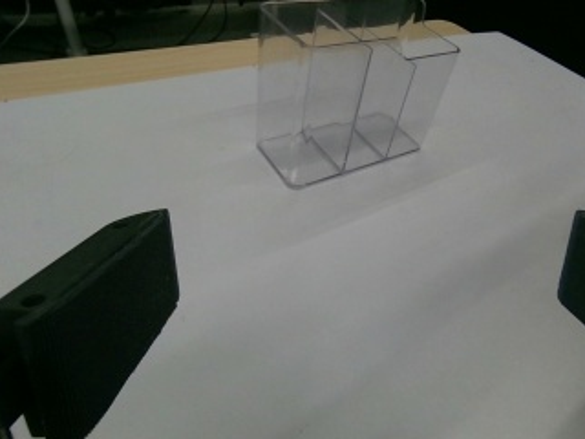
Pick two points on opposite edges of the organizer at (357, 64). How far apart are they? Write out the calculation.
Real size ≈ 13.3 cm
Edges: (258, 94), (441, 94)
Size in pixels = 441 - 258 = 183 px
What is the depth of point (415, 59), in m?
0.254
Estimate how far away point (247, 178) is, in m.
0.278
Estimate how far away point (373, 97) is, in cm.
25.6
